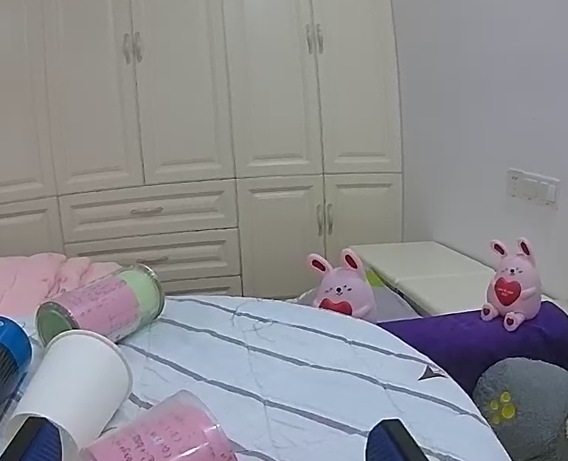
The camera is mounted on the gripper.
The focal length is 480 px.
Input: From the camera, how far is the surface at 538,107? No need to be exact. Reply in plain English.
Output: The estimated depth of the surface at 538,107 from the camera is 1.2 metres.
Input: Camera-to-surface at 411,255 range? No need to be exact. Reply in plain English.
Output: In camera coordinates, the surface at 411,255 has a depth of 1.7 metres.
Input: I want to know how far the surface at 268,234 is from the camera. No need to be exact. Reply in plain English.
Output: Judging by eye, the surface at 268,234 is 2.1 metres from the camera.
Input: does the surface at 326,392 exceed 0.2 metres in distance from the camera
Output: yes
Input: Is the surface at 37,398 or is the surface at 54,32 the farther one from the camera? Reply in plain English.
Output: Of the pair the surface at 37,398 and the surface at 54,32, the one farther out is the surface at 54,32.
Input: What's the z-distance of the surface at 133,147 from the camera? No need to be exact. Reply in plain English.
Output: Measured from the camera, the surface at 133,147 is 2.0 metres away.
